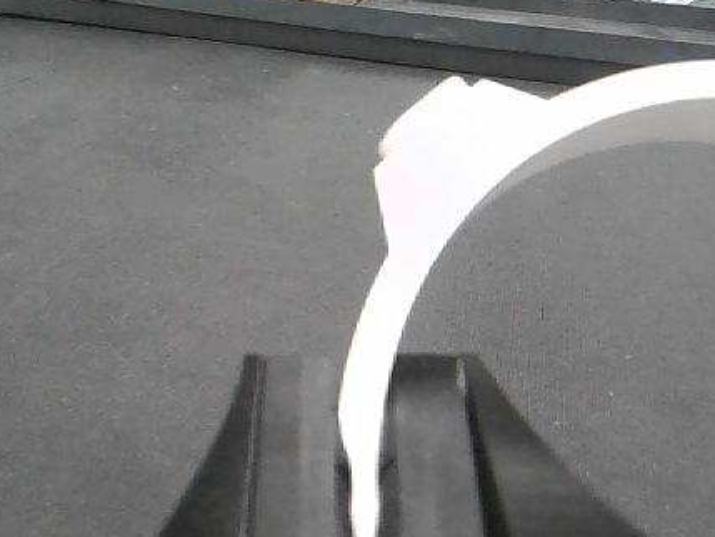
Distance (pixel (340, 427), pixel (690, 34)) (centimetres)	129.6
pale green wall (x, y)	Not in frame
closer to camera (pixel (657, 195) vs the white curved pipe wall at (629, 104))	white curved pipe wall at (629, 104)
